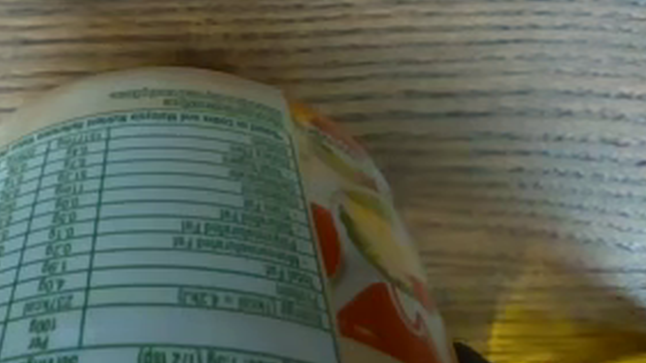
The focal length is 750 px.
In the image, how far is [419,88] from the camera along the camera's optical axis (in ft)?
0.420

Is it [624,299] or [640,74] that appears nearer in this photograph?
[640,74]

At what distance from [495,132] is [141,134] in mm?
72

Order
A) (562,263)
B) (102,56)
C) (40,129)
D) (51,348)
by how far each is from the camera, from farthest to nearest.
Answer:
(562,263), (102,56), (40,129), (51,348)

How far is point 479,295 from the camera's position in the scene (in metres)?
0.150

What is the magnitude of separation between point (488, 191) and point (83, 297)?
91mm

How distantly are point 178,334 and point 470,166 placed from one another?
0.085m

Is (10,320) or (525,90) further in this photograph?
(525,90)

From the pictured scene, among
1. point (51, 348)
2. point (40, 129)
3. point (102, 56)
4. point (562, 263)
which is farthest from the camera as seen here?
point (562, 263)

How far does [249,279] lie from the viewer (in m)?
0.069

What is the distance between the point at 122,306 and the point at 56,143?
27 mm

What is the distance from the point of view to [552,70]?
131mm

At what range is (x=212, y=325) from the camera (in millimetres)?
63

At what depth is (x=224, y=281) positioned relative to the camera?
68 millimetres

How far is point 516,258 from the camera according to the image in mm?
147

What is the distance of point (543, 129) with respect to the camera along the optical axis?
0.446 ft

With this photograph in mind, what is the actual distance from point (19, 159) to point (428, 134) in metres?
0.073

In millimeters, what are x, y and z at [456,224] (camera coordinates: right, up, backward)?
(23, -7, -142)

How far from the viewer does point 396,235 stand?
92 mm

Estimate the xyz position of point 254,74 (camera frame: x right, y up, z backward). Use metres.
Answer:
(-0.011, 0.017, -0.121)

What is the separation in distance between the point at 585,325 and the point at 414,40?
6.8 centimetres

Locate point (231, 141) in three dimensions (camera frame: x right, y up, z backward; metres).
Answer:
(-0.010, 0.005, -0.084)

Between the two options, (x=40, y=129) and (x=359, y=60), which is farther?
(x=359, y=60)
